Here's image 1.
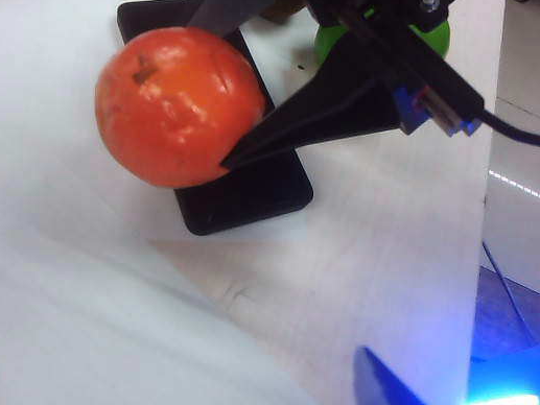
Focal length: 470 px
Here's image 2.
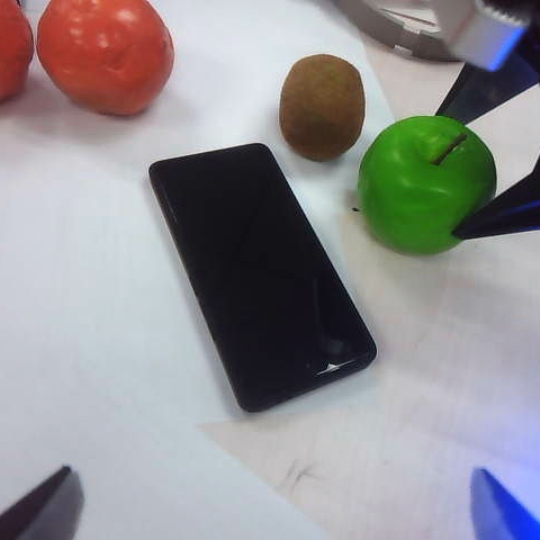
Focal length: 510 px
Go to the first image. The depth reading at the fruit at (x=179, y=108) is nineteen centimetres.
